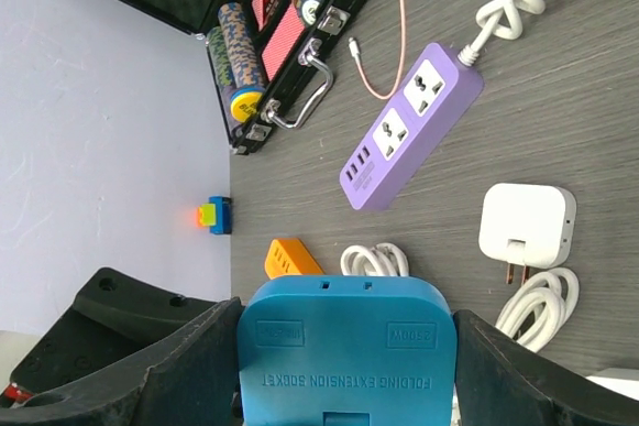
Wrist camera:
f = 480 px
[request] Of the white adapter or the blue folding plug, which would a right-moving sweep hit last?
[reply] the white adapter
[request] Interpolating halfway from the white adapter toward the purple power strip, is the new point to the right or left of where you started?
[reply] left
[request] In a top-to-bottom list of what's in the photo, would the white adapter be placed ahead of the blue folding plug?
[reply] yes
